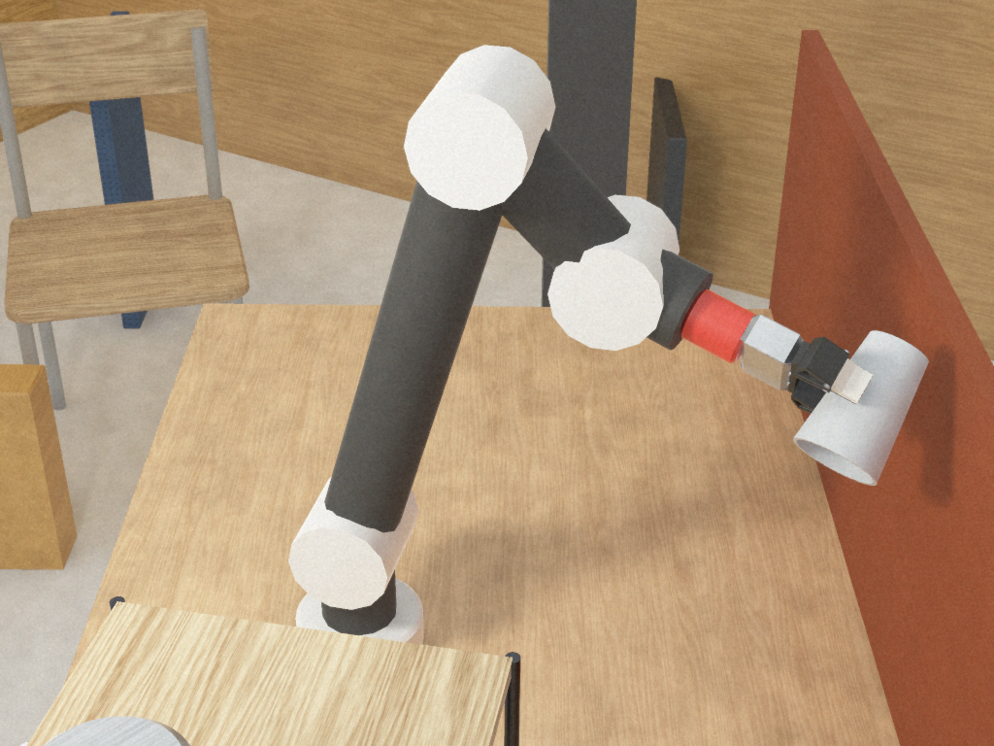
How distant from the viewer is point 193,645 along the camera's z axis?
2.543ft

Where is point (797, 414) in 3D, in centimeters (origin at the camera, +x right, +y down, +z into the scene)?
(35.1, 4.8, 171.7)

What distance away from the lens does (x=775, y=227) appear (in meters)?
3.518

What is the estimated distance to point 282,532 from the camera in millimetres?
1525

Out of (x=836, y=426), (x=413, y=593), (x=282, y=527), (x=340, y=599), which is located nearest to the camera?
(x=836, y=426)

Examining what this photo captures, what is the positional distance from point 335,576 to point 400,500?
0.091 metres

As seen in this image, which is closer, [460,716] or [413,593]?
[460,716]

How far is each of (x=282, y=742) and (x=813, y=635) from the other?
794 millimetres

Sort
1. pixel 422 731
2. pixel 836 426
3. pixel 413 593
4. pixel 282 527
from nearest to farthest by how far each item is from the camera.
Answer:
pixel 422 731 → pixel 836 426 → pixel 413 593 → pixel 282 527

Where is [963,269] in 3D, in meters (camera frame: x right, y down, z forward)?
(1.053, -0.233, 3.316)

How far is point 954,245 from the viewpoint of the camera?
10.827ft

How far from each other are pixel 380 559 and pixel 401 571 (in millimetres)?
210

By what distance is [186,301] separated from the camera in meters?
2.696

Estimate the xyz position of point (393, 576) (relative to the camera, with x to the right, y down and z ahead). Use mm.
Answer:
(-94, 185, 1339)

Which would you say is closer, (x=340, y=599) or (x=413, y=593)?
(x=340, y=599)

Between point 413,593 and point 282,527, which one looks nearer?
point 413,593

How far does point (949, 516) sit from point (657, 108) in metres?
2.391

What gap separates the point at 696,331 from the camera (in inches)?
45.20

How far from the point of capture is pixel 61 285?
2711 millimetres

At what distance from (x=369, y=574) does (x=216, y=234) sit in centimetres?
172.8

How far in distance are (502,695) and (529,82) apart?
502 millimetres

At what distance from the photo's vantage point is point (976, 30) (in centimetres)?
305.7

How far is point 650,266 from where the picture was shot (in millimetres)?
1129
